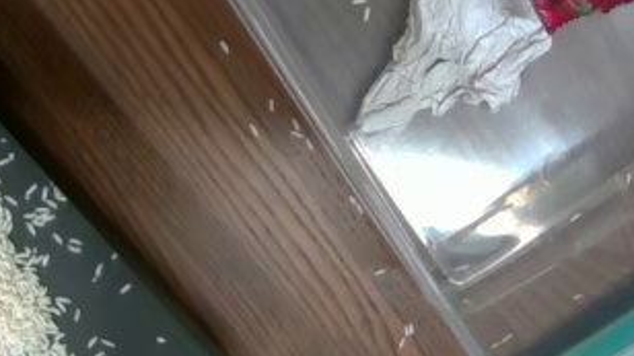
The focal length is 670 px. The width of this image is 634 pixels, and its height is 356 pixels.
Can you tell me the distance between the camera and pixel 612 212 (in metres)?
0.35

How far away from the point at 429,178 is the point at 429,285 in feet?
0.18

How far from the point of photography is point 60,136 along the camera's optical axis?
0.31m

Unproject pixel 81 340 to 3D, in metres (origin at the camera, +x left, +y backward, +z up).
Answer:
(0.114, -0.329, -0.079)

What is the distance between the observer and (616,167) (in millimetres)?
342

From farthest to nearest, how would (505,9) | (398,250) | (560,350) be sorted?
(560,350), (398,250), (505,9)

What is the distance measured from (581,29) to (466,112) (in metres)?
0.07

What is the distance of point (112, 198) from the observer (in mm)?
321

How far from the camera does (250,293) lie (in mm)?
337

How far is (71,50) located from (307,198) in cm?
12.9

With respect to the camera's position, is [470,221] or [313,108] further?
[470,221]

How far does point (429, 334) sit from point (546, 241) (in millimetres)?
79

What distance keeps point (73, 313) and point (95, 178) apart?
0.07m

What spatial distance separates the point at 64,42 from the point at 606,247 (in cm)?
29.0

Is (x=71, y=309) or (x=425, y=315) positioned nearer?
(x=71, y=309)

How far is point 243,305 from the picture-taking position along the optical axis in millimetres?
338

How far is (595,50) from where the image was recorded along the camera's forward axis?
327mm

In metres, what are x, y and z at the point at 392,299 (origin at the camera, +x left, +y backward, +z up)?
(-0.039, -0.346, -0.063)

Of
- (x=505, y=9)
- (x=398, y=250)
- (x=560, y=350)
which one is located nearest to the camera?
(x=505, y=9)

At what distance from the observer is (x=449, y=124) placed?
323 mm

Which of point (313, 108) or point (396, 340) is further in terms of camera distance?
point (396, 340)

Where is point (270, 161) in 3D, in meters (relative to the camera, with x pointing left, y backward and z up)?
(0.022, -0.325, 0.008)

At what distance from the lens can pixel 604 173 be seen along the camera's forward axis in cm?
34.2
